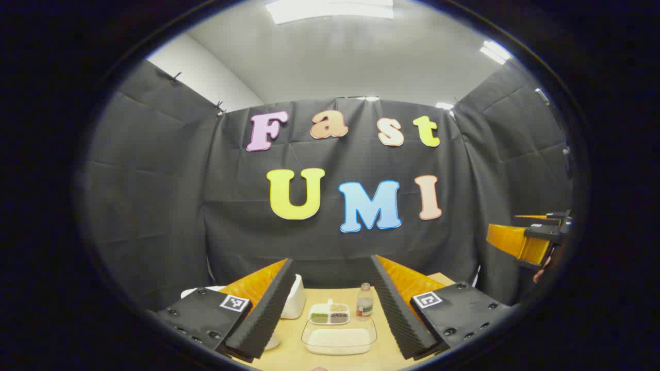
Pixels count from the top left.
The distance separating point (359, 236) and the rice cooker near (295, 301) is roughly 0.55 metres.
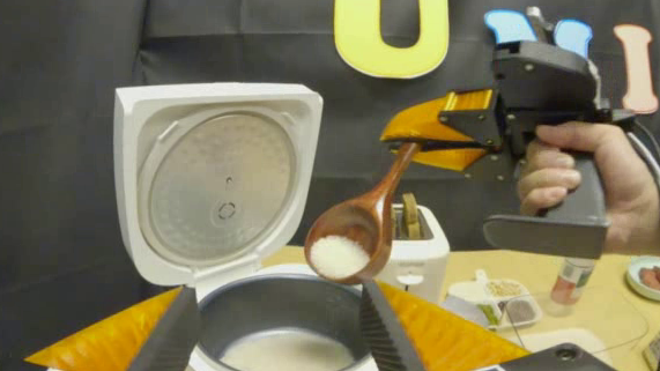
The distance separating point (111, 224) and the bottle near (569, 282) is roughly 1.02 metres.
